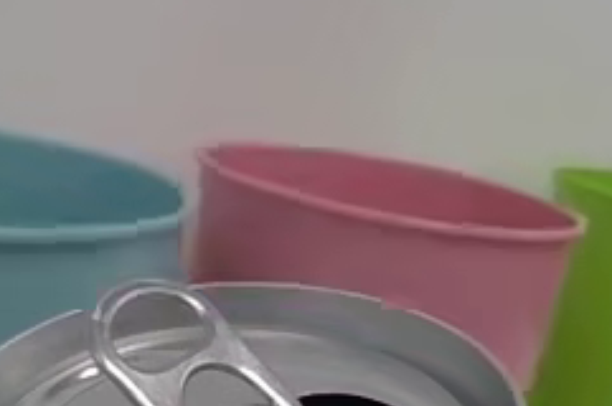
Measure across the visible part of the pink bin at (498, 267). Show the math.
Physical size ~ 14.9 cm
Edges: (201, 183), (555, 300)
Size in pixels = sqrt((555 - 201)**2 + (300 - 183)**2) = 373 px
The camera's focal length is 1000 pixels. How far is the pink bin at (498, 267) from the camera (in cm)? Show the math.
Depth = focal length * physical size / size in pixels = 1000 * 14.9 / 373 = 39.9 cm
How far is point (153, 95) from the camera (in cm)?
46.8
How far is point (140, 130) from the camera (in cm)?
47.1
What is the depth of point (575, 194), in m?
0.557
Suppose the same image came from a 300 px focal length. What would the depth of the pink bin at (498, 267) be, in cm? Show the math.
Depth = focal length * physical size / size in pixels = 300 * 14.9 / 373 = 12.0 cm
